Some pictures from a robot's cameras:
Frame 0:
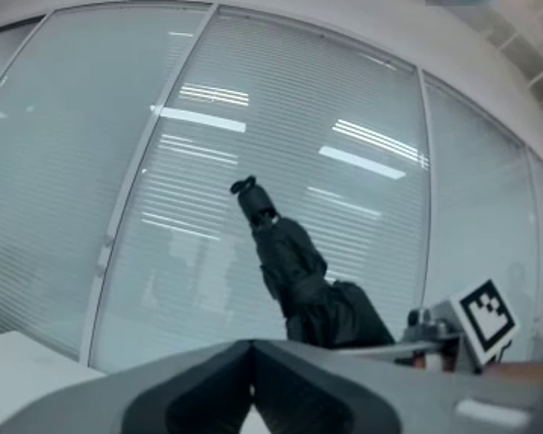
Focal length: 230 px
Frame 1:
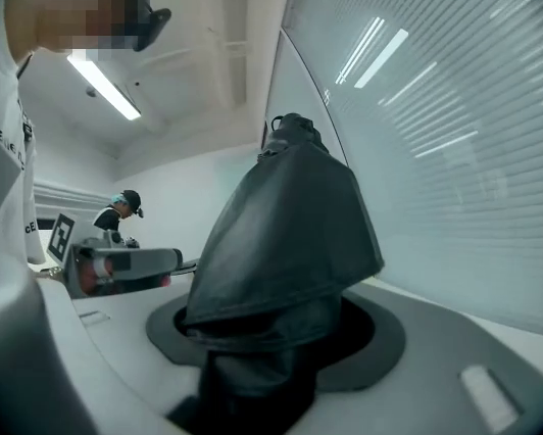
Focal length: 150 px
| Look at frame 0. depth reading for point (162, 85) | 0.918 m |
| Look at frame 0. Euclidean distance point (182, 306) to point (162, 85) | 0.984 m |
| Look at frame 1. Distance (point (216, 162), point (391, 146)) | 3.293 m |
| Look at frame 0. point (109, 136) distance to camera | 0.813 m |
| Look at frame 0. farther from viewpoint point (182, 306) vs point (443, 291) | Point (443, 291) |
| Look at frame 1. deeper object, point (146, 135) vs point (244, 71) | Point (146, 135) |
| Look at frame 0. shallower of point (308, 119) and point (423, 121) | Point (308, 119) |
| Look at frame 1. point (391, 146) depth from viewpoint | 0.504 m |
